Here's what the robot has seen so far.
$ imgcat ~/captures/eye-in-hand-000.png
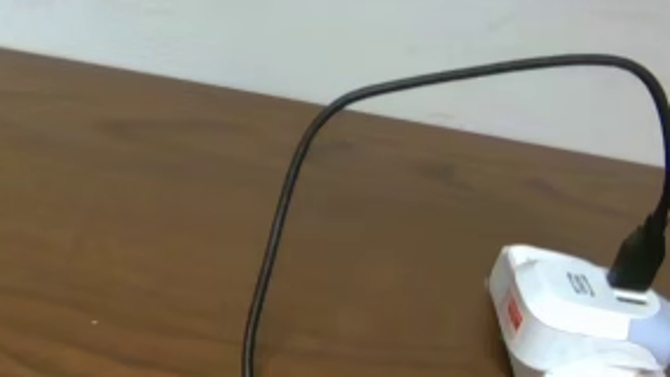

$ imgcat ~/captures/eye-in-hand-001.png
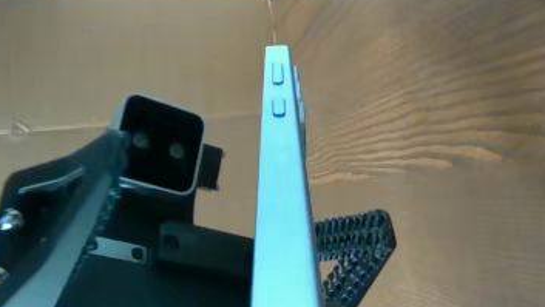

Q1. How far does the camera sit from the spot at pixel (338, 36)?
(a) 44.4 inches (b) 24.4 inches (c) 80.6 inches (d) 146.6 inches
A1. (b)

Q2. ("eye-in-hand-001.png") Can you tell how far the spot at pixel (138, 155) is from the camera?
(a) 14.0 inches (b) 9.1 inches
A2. (b)

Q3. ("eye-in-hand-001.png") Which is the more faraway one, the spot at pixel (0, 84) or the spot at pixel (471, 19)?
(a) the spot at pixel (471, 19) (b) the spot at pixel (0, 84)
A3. (b)

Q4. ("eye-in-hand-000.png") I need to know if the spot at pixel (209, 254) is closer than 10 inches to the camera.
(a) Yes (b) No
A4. (b)

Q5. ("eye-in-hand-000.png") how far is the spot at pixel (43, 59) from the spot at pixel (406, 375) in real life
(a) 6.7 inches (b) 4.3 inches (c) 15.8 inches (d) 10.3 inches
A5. (c)

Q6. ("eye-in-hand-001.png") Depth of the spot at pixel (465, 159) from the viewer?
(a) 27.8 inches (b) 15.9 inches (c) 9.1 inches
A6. (b)

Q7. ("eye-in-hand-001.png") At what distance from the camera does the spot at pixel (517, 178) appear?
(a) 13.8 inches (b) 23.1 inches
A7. (a)

